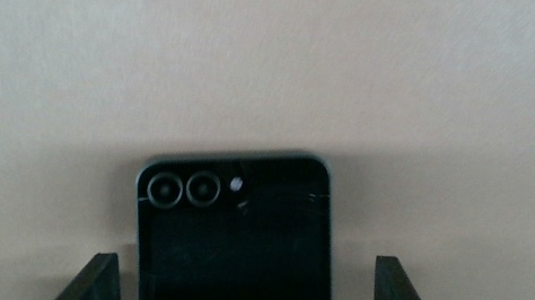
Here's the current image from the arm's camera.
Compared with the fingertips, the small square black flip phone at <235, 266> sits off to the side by 0.5 cm to the left.
